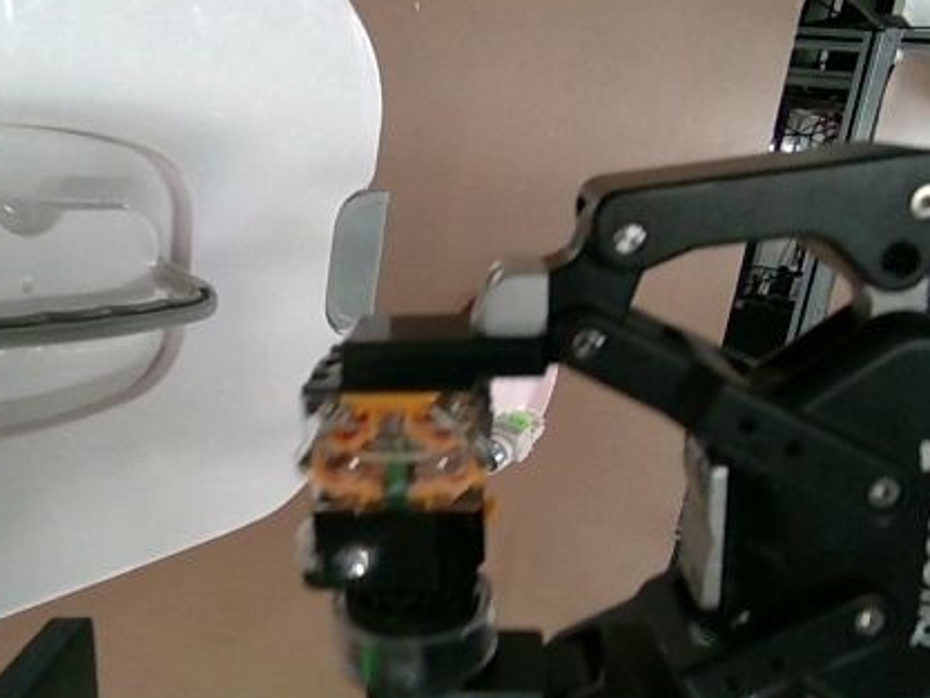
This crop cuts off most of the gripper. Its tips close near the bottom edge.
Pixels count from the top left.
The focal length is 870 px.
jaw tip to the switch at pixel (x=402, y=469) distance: 4 cm
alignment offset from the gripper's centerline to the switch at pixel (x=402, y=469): 1 cm right and 4 cm up
